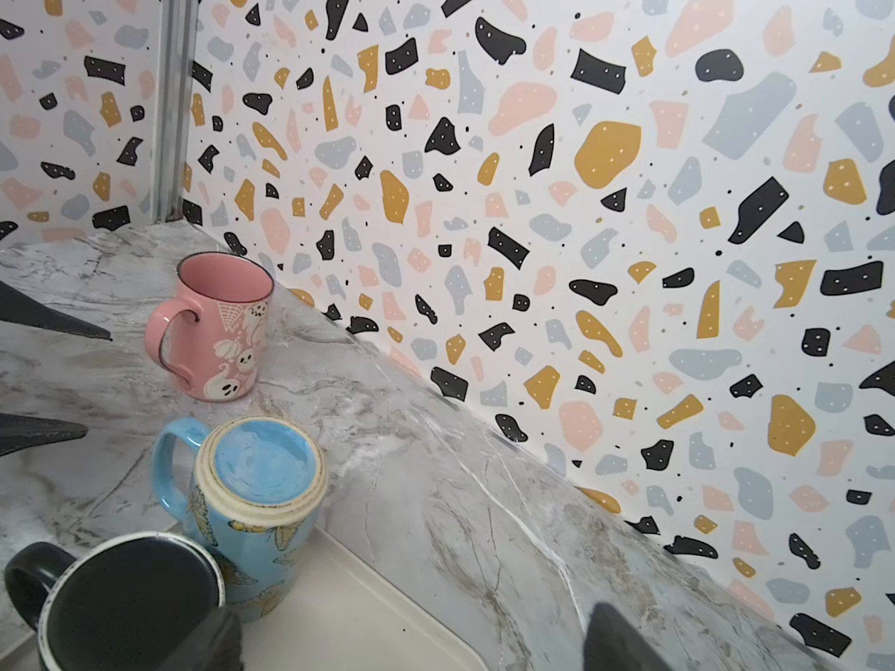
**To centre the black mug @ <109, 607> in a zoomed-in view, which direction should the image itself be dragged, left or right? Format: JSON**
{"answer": "right"}

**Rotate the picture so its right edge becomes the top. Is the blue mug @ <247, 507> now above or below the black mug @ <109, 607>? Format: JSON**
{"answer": "above"}

